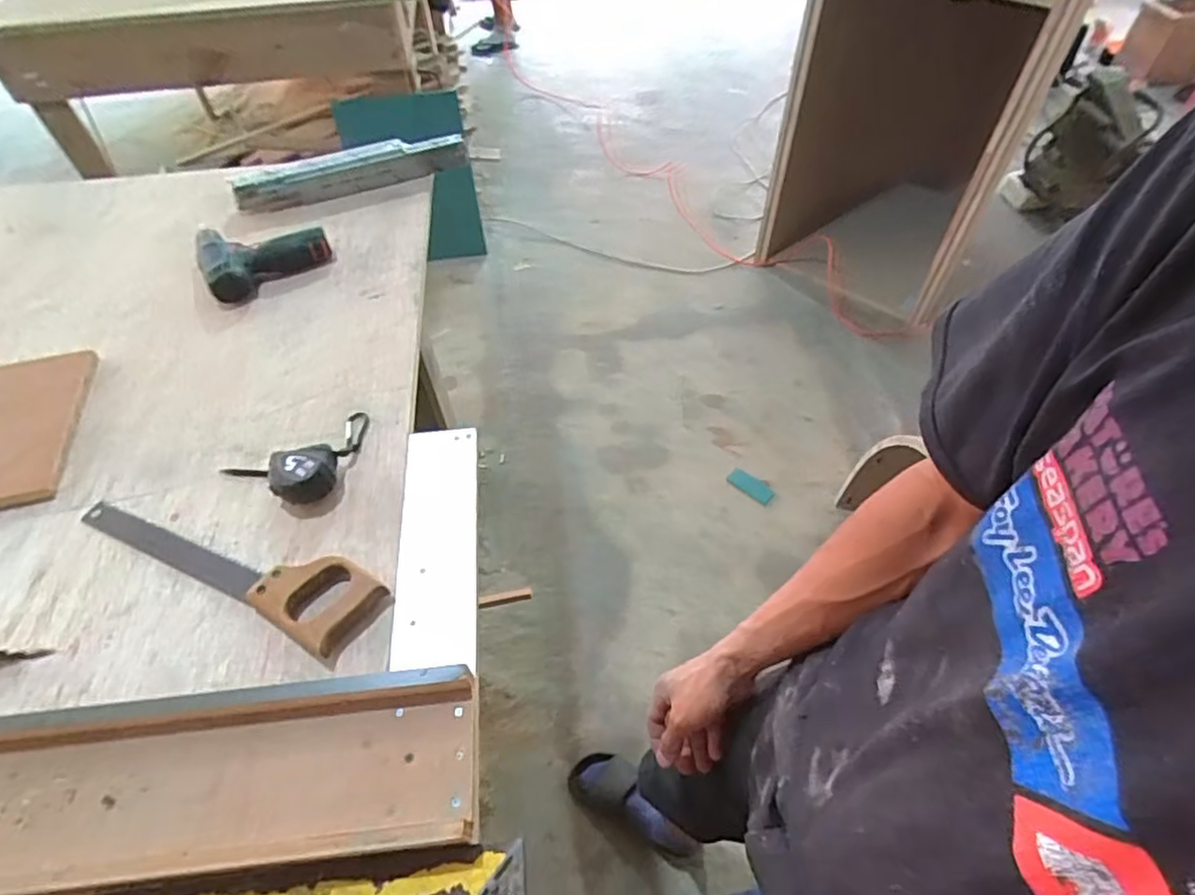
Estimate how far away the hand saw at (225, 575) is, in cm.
69.1
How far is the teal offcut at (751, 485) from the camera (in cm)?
169.5
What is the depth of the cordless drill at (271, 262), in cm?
101.1
